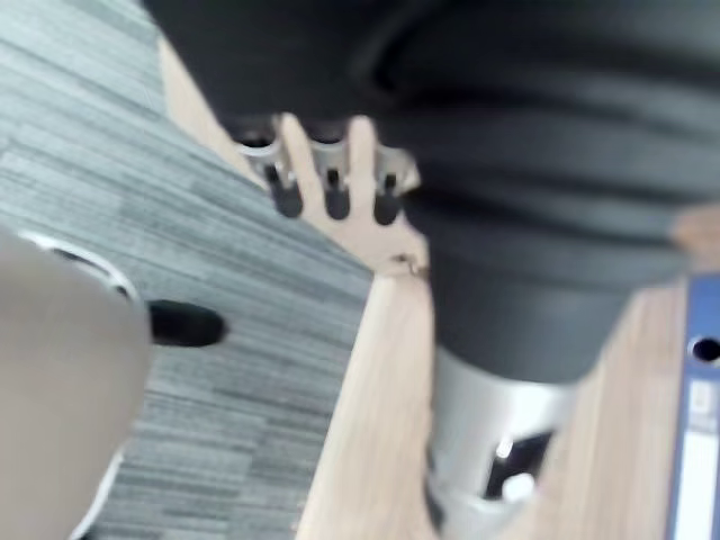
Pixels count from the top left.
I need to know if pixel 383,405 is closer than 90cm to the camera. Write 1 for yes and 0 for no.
1
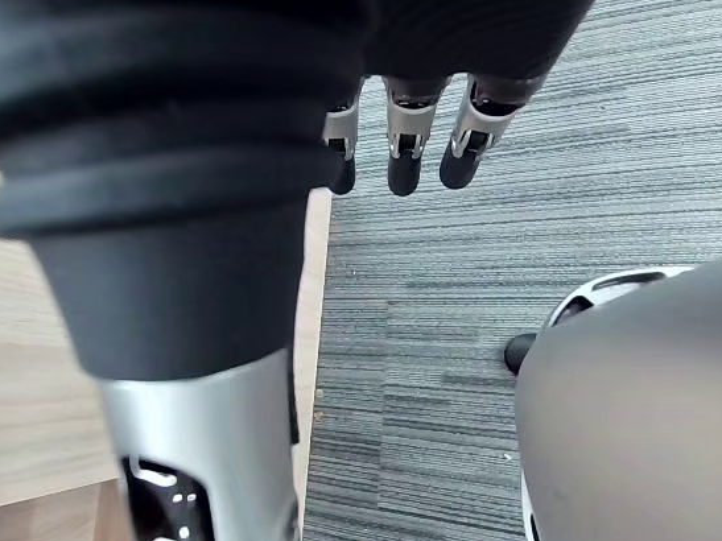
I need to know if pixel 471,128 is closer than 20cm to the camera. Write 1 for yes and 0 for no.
1
